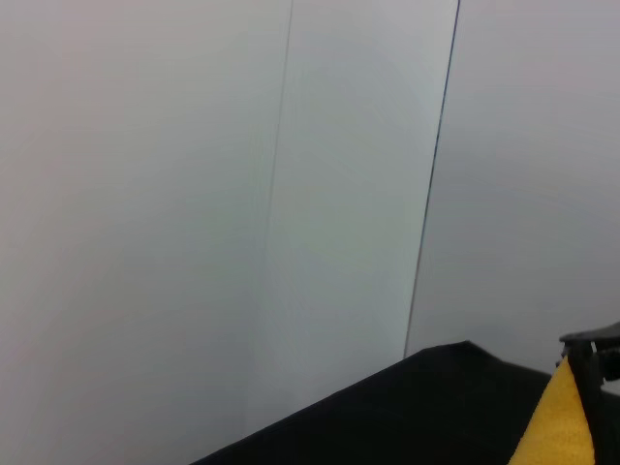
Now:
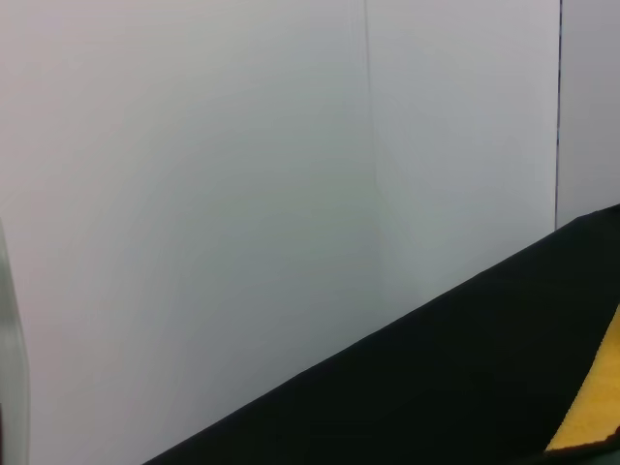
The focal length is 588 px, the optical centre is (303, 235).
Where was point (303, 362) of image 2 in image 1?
out of view
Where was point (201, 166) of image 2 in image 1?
[109, 278]
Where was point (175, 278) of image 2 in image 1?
[63, 382]
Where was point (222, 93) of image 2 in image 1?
[142, 216]
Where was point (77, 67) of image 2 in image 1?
[18, 181]
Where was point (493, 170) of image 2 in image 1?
[360, 303]
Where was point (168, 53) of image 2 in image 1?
[101, 177]
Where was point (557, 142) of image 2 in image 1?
[414, 284]
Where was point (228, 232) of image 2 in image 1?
[121, 341]
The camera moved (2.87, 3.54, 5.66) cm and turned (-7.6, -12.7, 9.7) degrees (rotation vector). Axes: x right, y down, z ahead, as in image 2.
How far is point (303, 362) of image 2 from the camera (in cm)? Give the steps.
Match in image 1: out of view, so can't triangulate
Estimated depth ≈ 48.5 cm
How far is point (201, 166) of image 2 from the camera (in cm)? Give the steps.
Match in image 1: (109, 278)
Lens distortion: small
Without the rotation = (109, 278) rotated by (7.6, 12.7, -9.7) degrees = (249, 220)
Shift in y = 220 - 166 = 54 px
Pixels from centre = 220 - 235 = -15 px
Depth = (focal length * move down - pixels from centre * move ahead) / shift = (588 * 3.54 - (-15) * 5.66) / 54 = (2081.52 - (-84.9)) / 54 = 2166.42 / 54 = 40.1 cm
